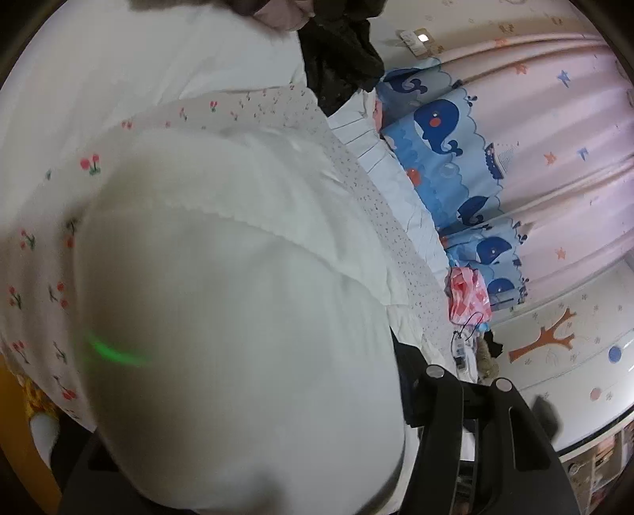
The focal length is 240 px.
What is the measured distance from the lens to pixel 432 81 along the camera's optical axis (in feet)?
2.489

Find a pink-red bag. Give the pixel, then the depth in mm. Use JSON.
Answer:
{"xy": [468, 293], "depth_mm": 926}

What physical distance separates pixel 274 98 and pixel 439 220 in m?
1.079

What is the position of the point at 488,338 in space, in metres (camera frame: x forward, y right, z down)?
(1.371, 1.225, 0.532)

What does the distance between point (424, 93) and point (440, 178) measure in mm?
417

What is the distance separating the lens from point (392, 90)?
86.4 centimetres

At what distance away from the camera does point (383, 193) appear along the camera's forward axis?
742mm

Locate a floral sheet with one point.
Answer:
[44, 246]

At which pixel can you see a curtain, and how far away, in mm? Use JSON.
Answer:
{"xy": [444, 131], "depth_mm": 863}

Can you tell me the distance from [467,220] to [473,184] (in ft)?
0.706

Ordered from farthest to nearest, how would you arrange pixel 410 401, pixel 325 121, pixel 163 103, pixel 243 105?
pixel 325 121 → pixel 243 105 → pixel 163 103 → pixel 410 401

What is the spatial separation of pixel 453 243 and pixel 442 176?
33.4 centimetres

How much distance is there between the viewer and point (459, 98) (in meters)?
0.740

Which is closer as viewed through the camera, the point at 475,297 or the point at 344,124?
the point at 344,124

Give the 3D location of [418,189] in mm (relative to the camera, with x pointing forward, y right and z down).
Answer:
(1063, 482, -362)

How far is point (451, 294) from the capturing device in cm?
94.8

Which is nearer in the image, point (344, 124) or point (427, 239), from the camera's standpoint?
point (344, 124)

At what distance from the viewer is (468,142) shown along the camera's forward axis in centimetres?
85.9

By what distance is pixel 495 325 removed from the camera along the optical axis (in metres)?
1.458

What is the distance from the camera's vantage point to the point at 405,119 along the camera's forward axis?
86.7cm
